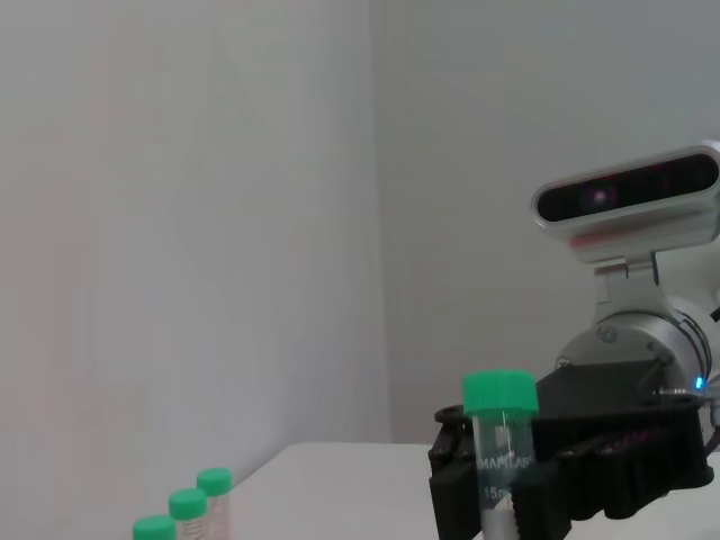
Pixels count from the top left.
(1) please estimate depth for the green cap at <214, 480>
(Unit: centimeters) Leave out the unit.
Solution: 49.8
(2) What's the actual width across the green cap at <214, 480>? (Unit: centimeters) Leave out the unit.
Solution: 2.6
